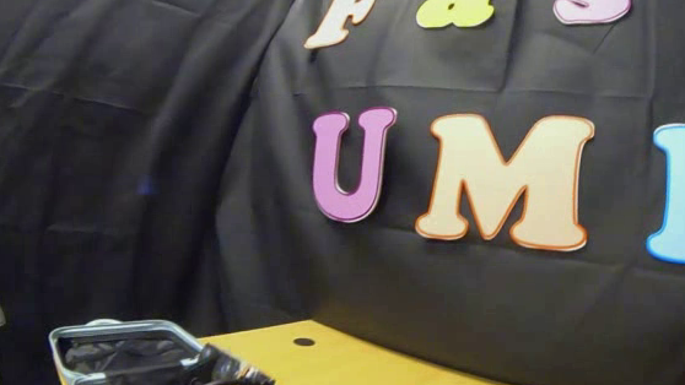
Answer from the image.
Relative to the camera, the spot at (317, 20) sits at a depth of 131cm.
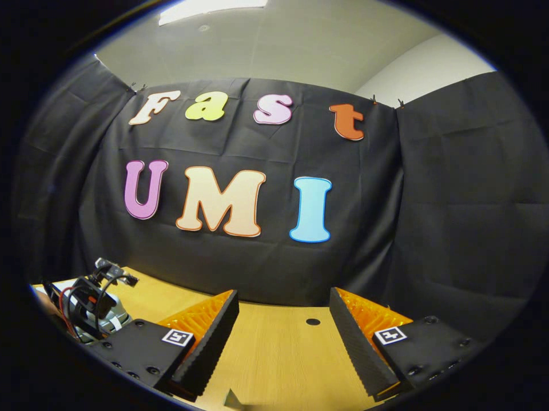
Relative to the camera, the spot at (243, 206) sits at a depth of 73cm.
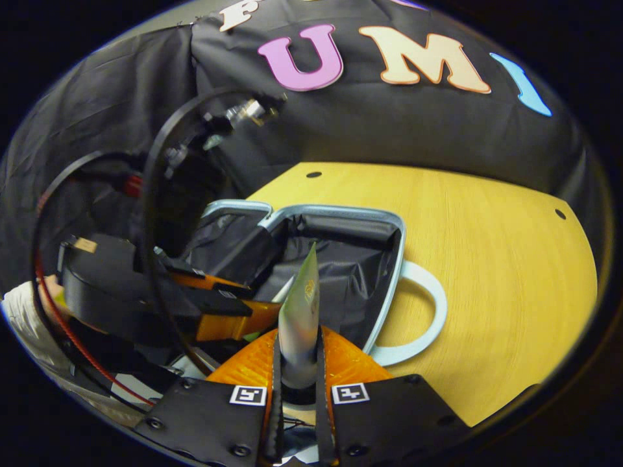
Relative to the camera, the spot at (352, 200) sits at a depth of 50cm.
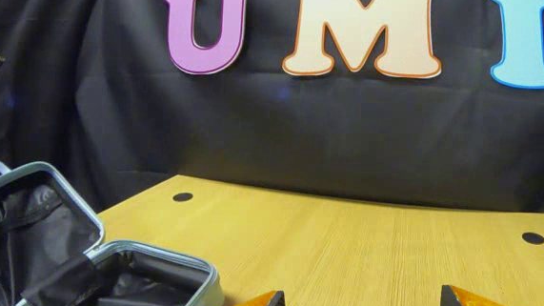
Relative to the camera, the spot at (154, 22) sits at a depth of 80cm.
